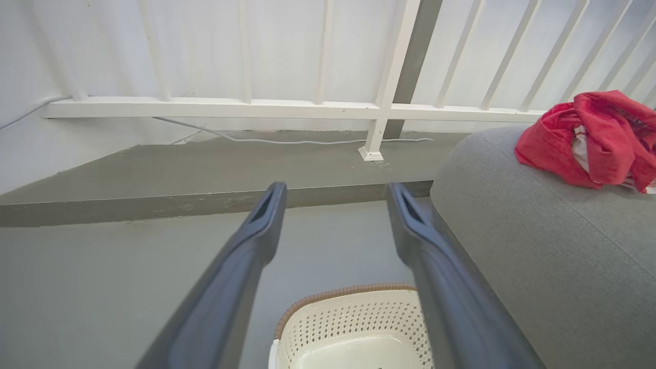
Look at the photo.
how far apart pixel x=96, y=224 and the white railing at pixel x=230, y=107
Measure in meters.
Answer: about 0.458m
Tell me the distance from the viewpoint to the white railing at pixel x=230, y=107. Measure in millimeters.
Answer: about 658mm
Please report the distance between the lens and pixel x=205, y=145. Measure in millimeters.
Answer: about 821mm
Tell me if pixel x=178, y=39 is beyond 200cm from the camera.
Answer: nope
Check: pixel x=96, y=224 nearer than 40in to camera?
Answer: yep
